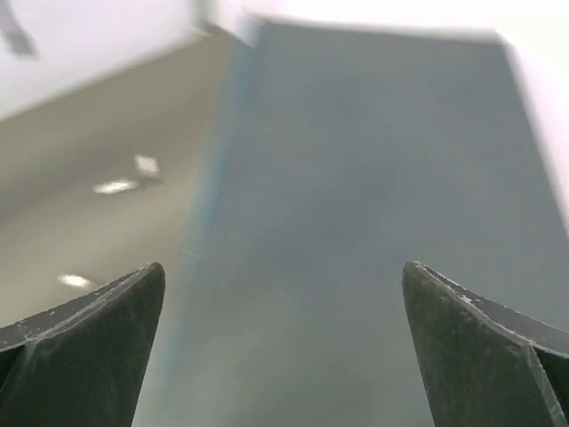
How much farther than the spot at pixel [527, 211] is the spot at pixel [479, 48] from the camera? A rough figure will do.

115 millimetres.

Depth check: is the spot at pixel [252, 347] in front of the spot at pixel [106, 253] from the camera's point of view? Yes or no?

Yes.

Between the spot at pixel [103, 153] and the spot at pixel [397, 123], what's closest to the camera?

The spot at pixel [397, 123].

I'm wondering how far the spot at pixel [103, 153] is from the spot at pixel [479, 48]. A rough figure will do.

613 millimetres.

